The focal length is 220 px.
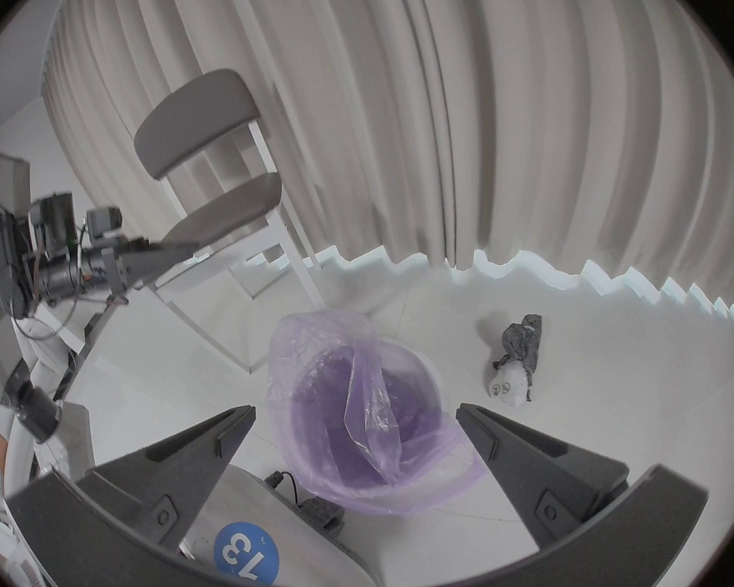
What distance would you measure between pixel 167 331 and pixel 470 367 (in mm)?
1406

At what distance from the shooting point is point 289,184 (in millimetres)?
735

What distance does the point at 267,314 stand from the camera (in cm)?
79.8

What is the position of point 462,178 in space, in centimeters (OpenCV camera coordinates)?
(24.0, -28.5, 49.0)

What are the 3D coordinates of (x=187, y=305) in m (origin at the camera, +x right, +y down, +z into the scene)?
(-1.021, 0.061, 1.018)

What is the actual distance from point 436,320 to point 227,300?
0.93 metres

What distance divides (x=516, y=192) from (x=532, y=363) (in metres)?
0.43

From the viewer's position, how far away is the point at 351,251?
0.85m

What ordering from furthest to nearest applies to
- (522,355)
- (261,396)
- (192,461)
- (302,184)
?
(302,184)
(261,396)
(522,355)
(192,461)

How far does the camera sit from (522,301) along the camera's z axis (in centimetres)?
58.7

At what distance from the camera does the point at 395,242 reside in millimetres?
727

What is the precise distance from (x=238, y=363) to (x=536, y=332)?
0.79 m

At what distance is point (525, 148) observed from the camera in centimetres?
40.5

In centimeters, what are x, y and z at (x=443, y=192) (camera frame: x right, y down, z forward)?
(20.8, -27.0, 54.6)

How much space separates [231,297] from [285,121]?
79.3 centimetres

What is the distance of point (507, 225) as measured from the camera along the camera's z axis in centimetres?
56.3

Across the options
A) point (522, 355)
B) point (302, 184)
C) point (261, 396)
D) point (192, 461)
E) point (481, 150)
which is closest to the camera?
point (192, 461)

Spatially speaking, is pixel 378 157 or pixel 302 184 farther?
pixel 302 184

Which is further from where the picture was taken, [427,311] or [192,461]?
[427,311]

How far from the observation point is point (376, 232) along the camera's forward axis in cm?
83.6

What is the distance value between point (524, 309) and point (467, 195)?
362 mm

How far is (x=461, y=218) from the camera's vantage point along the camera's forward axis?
0.57 metres
